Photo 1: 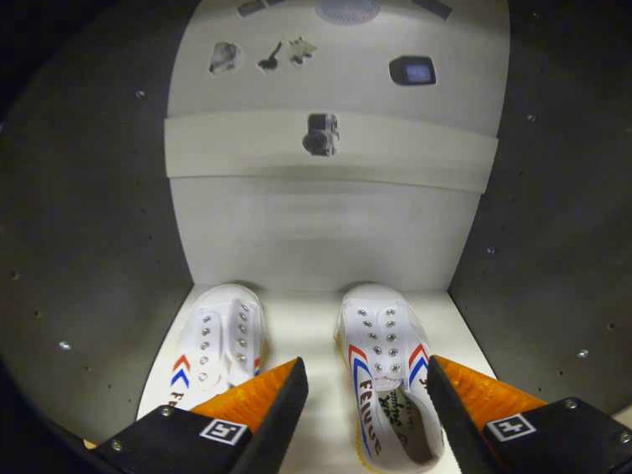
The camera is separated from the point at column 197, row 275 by thirty-two centimetres.
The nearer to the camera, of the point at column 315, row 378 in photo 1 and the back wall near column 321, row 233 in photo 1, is the point at column 315, row 378 in photo 1.
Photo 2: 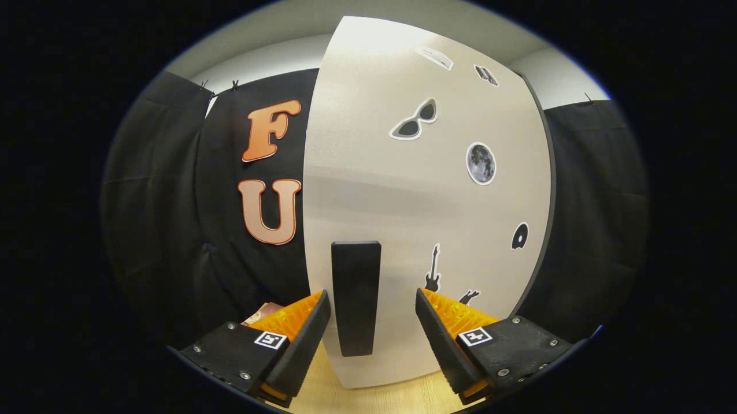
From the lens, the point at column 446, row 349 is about six centimetres away.
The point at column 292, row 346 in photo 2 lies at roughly six centimetres from the camera.
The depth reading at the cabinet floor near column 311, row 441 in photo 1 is fifteen centimetres.
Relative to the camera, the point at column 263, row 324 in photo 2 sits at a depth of eight centimetres.
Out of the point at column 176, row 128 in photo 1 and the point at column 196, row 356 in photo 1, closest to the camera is the point at column 196, row 356 in photo 1.
